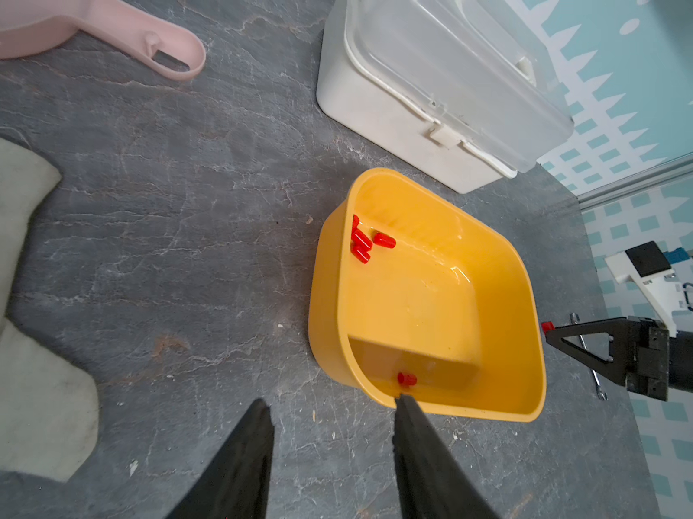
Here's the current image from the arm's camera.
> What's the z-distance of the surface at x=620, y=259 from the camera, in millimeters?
approx. 357 millimeters
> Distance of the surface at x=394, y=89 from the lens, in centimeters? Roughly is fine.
approx. 26 centimeters
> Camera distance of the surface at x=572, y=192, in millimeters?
approx. 790 millimeters
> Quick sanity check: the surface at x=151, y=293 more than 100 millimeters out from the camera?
yes
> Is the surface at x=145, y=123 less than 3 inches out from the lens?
no
